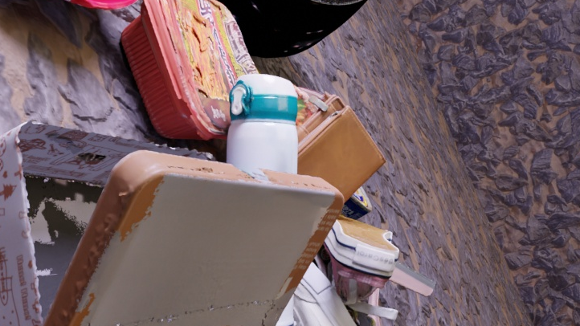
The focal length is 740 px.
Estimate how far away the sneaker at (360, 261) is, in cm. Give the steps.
Edges: (360, 221), (360, 313)
Real span across the view ≈ 10.2 cm
Span in the image = 313 - 221 = 92 px
Distance from the camera = focal length * real span / span in the image = 740 * 10.2 / 92 = 82.0 cm
